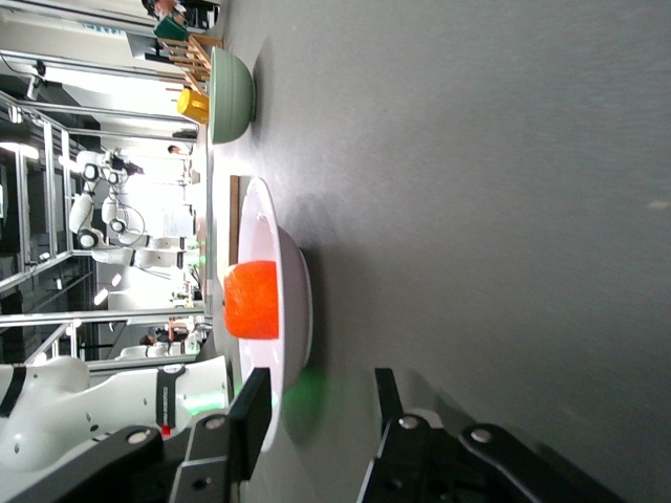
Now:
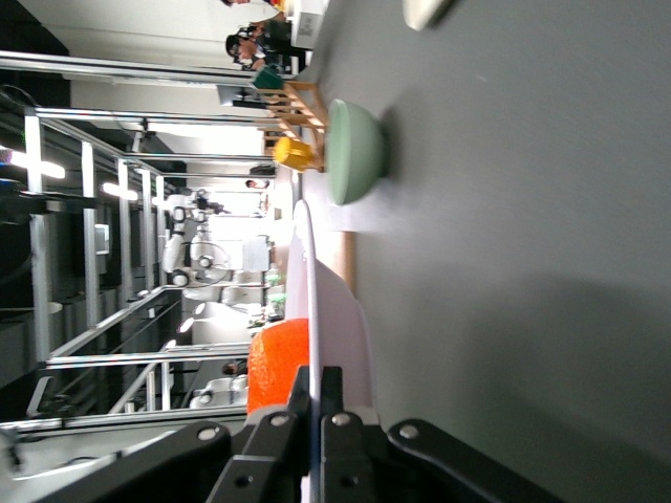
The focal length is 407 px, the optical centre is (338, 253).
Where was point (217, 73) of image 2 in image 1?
[125, 20]
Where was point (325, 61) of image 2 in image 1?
[227, 16]
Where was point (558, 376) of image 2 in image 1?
[314, 238]
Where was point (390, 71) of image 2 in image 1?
[259, 25]
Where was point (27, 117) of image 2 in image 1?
out of view
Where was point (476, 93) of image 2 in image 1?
[293, 40]
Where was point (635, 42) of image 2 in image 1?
[342, 0]
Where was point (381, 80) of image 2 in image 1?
[254, 33]
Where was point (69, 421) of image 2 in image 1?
out of view
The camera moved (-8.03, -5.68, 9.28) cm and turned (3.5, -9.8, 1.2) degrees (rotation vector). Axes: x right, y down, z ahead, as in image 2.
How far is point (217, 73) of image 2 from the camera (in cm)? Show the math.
Match in image 1: (125, 20)
Lens distortion: small
Corrected for the turn = (125, 20) rotated by (-3.5, 9.8, -1.2) degrees = (208, 70)
Shift in x = 208 - 217 = -9 px, too small to triangulate
Depth by eye ~ 137.0 cm
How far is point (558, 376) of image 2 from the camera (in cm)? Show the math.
Match in image 1: (314, 238)
Lens distortion: small
Corrected for the turn = (314, 238) rotated by (-3.5, 9.8, -1.2) degrees = (384, 263)
Shift in x = 384 - 558 = -174 px
Pixels from centre = 384 - 338 = 46 px
Depth = (focal length * move right - pixels from centre * move ahead) / shift = (407 * (-8.03) - 46 * 9.28) / (-174) = (-3268.21 - 426.88) / (-174) = -3695.09 / (-174) = 21.2 cm
